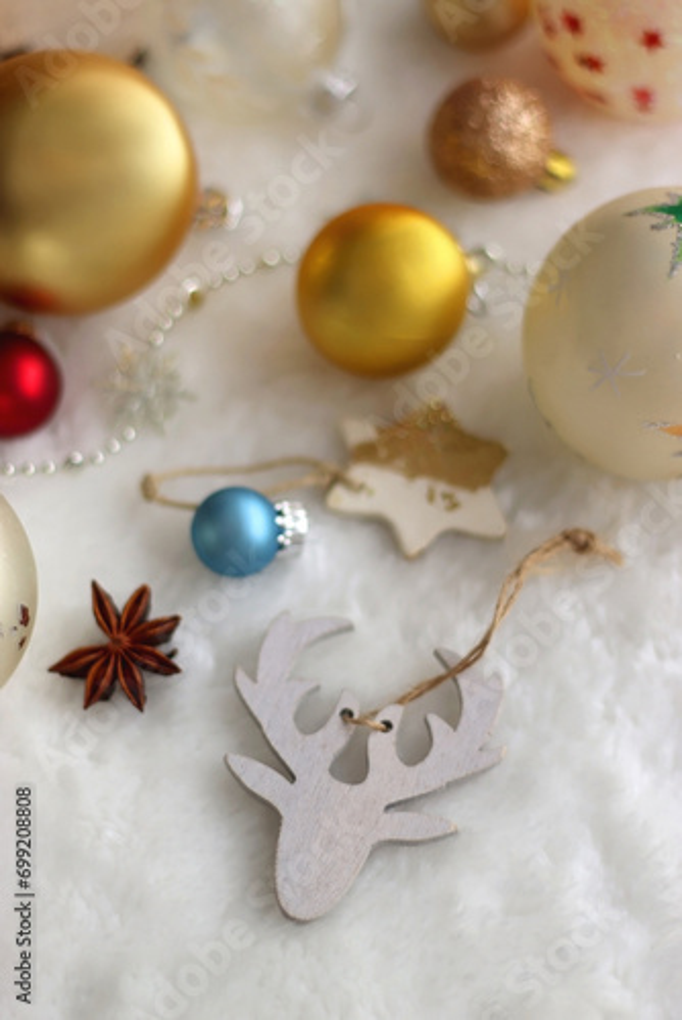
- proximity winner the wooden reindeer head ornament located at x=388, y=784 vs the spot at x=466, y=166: the wooden reindeer head ornament located at x=388, y=784
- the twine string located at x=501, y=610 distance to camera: 37.0 cm
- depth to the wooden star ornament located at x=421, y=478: 39.2 cm
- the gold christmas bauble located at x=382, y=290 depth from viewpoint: 38.5 cm
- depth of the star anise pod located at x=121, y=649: 36.7 cm
